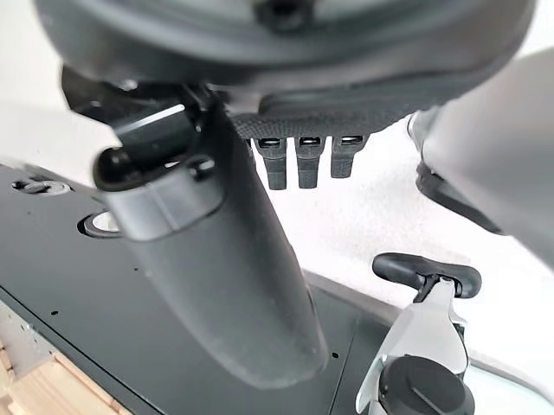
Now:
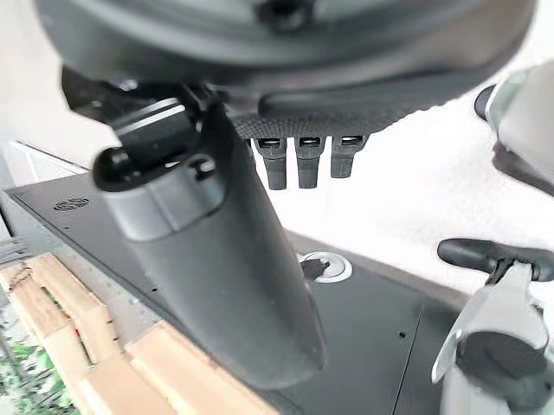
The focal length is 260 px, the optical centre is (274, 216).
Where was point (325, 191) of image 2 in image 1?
hidden
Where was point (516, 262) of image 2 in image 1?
[441, 278]
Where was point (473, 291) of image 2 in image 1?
[403, 307]
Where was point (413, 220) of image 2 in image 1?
[351, 235]
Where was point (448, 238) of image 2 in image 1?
[383, 252]
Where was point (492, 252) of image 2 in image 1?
[421, 267]
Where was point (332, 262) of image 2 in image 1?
hidden
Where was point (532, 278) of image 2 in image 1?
[456, 295]
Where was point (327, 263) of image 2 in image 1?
hidden
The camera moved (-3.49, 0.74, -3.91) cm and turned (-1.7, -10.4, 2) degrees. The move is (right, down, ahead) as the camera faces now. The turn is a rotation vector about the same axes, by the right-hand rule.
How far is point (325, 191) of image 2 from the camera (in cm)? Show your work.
Same point in image 1: hidden, so can't triangulate
Depth ≈ 62.5 cm
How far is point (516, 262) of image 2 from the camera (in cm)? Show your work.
Same point in image 1: (441, 278)
Lens distortion: small
With the camera's turn undone = (441, 278) rotated by (1.7, 10.4, -2) degrees = (518, 271)
Disparity in y = 271 - 262 = 9 px, too small to triangulate
Depth ≈ 46.7 cm
